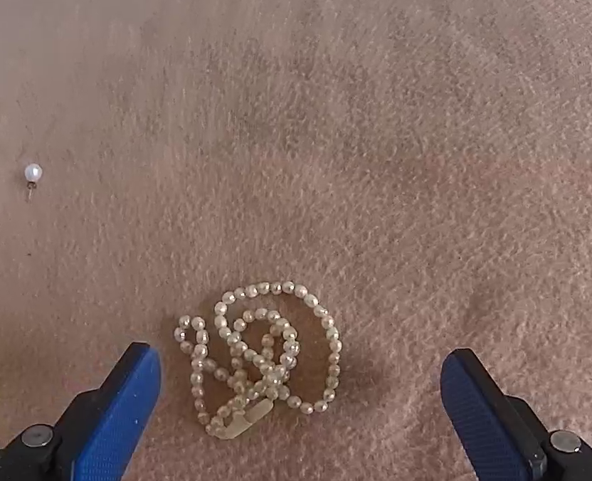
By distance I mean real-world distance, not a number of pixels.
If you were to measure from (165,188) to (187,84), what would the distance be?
0.176 feet

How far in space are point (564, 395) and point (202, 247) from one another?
5.32 inches

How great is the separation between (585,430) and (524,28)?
0.172 metres

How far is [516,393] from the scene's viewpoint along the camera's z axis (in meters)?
0.120

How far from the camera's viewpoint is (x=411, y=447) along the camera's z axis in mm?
121

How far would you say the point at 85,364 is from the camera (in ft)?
0.481

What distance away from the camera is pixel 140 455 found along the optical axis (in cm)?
13.3

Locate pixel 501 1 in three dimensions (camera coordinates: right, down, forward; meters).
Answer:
(0.102, -0.118, 0.176)

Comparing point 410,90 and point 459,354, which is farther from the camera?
point 410,90

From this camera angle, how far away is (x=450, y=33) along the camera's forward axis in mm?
172

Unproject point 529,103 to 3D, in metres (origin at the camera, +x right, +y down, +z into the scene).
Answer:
(0.095, -0.055, 0.153)

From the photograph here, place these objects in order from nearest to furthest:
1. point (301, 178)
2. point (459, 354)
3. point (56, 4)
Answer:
point (459, 354)
point (301, 178)
point (56, 4)

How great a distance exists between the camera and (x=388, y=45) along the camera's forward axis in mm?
175

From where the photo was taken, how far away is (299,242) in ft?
0.490

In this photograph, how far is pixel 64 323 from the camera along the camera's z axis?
15.4cm

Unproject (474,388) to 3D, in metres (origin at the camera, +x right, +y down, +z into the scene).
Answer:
(0.041, 0.035, 0.092)

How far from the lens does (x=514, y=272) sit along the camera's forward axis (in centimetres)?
13.3

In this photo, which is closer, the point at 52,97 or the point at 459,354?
the point at 459,354

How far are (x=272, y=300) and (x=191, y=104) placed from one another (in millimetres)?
95

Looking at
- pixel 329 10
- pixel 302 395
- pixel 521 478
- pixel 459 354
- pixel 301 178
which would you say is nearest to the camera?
pixel 521 478

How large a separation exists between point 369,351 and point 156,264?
0.082 metres

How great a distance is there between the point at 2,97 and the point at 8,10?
4.75 inches

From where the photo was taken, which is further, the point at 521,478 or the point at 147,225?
the point at 147,225
